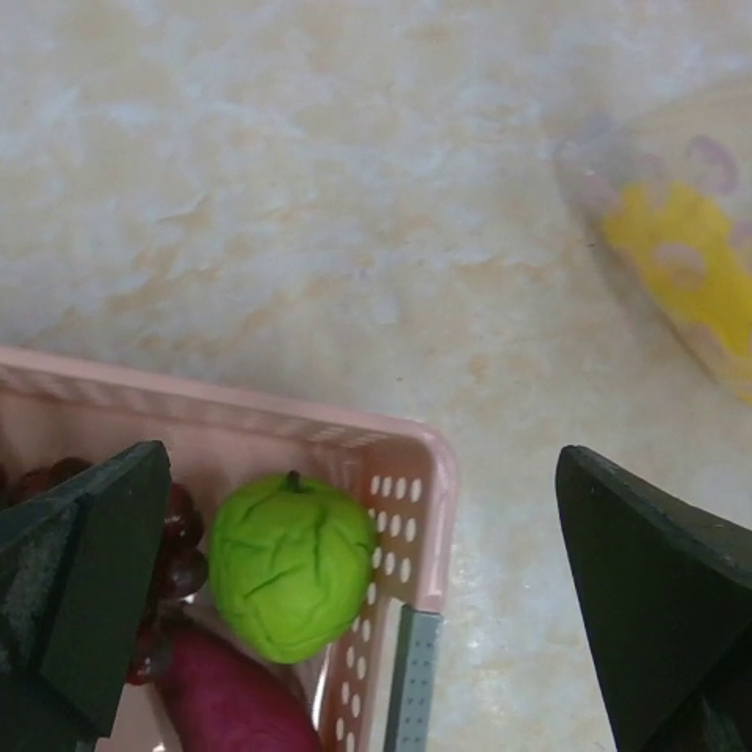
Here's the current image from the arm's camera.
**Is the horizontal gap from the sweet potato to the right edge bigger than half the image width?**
yes

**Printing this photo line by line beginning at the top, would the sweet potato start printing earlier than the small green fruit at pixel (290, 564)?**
no

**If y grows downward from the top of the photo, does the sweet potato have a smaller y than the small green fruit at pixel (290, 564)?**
no

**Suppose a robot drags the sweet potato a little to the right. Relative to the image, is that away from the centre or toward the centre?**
toward the centre

